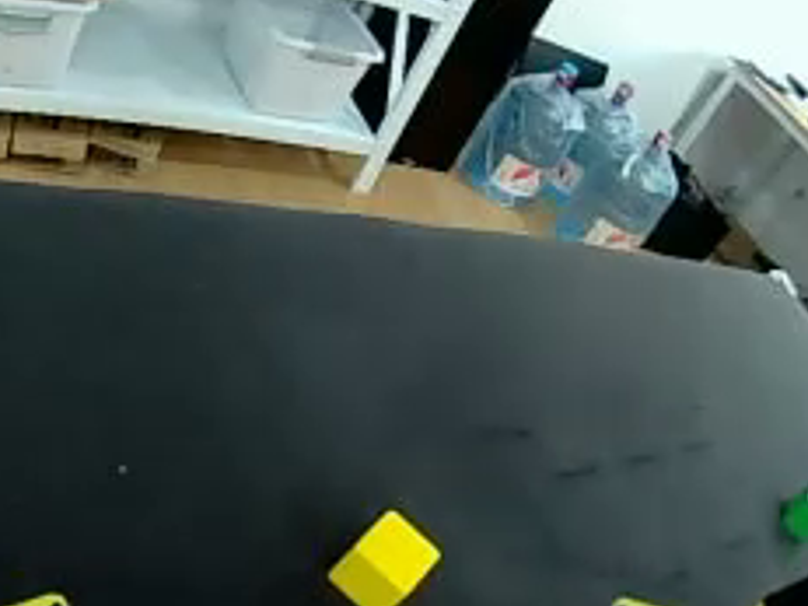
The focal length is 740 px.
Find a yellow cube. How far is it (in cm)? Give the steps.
Location: (393, 555)
Edge pixels: (351, 600), (418, 533)
Size in the image = sqrt((418 - 351)^2 + (600 - 533)^2) = 95 px
True size: about 4.1 cm
Depth = focal length * true size / size in the image = 740 * 4.1 / 95 = 31.9 cm
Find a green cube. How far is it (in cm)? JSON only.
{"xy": [806, 516], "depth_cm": 46.7}
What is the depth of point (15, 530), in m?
0.27
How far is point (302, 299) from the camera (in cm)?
42.4
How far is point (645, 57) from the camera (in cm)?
237.5
